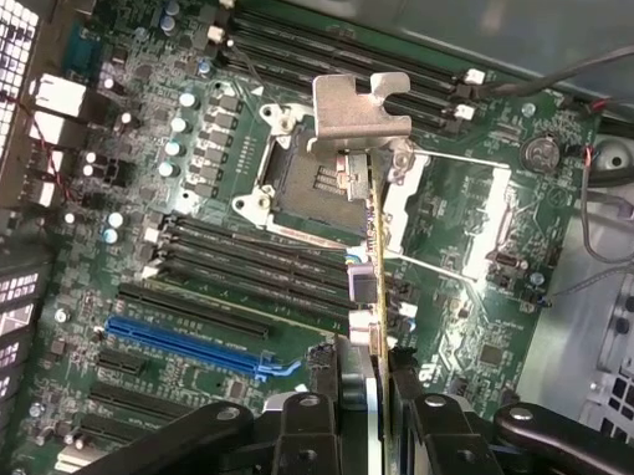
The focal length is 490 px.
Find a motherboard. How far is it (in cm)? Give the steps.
Position in the image: (206, 234)
Edge pixels: (52, 210), (532, 330)
Size in pixels = sqrt((532 - 52)^2 + (330 - 210)^2) = 495 px
True size ≈ 29.0 cm
Depth = focal length * true size / size in pixels = 490 * 29.0 / 495 = 28.7 cm
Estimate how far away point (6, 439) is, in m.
0.287
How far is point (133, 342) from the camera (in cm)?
28.6
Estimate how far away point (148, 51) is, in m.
0.280
